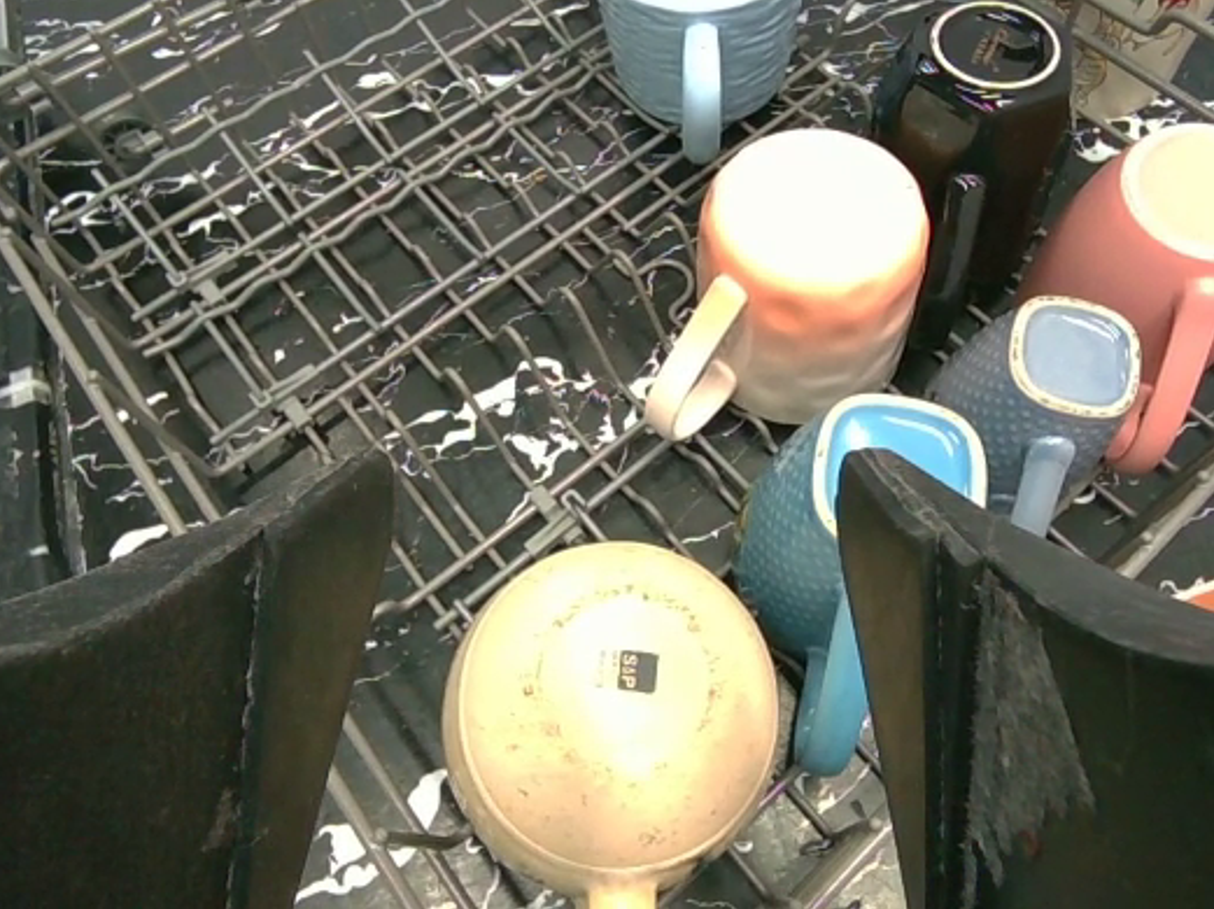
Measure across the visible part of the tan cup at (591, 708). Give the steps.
Physical size ≈ 9.3 cm
Edge pixels: (464, 640), (759, 799)
Apparent size = √((759 - 464)² + (799 - 640)²) = 335 px
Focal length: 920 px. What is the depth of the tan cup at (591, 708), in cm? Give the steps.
Distance from the camera = focal length · physical size / apparent size = 920 · 9.3 / 335 = 25.5 cm
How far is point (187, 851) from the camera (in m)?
0.081
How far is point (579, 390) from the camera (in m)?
0.407
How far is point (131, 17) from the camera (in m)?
0.403
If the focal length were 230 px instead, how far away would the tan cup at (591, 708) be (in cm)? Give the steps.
Distance from the camera = focal length · physical size / apparent size = 230 · 9.3 / 335 = 6.4 cm
